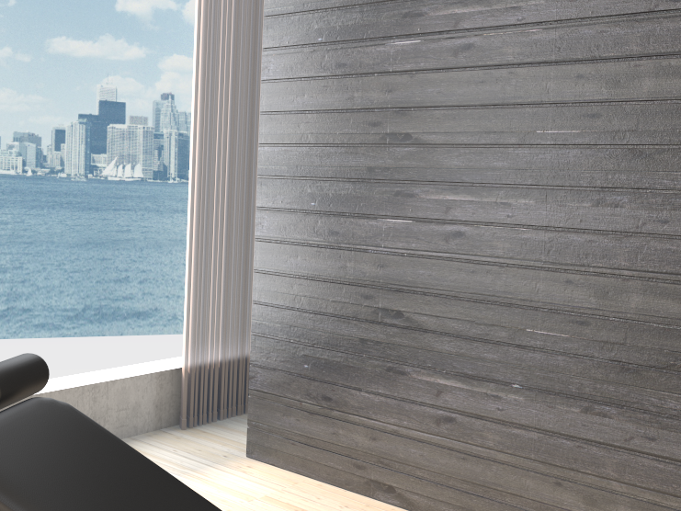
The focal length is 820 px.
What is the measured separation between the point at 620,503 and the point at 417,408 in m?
0.74

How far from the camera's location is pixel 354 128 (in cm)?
295

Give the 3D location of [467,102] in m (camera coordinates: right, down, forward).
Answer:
(0.42, -0.50, 2.64)

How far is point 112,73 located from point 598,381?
3082cm

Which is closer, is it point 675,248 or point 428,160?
point 675,248

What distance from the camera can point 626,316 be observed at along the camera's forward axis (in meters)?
2.33

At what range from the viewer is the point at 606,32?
2.33m

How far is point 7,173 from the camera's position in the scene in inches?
1180

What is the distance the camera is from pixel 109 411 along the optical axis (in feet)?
11.5

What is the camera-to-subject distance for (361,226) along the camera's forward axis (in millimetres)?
2940

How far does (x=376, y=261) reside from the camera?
290 cm

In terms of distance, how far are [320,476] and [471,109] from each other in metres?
1.48

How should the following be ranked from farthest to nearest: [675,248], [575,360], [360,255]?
[360,255] > [575,360] > [675,248]

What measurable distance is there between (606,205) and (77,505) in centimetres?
166

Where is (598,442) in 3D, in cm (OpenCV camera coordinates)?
(76, 55, 240)

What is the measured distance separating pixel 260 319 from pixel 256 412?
37cm

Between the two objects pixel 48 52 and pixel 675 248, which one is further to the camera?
pixel 48 52

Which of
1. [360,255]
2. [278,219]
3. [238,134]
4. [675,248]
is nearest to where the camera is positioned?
[675,248]

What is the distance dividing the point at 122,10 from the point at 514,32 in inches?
1211

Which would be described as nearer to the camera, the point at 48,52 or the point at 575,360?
the point at 575,360

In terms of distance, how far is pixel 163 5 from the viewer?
103ft

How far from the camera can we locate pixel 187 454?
3.38 metres

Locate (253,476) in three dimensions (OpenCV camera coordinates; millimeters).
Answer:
(-328, 834, 3148)
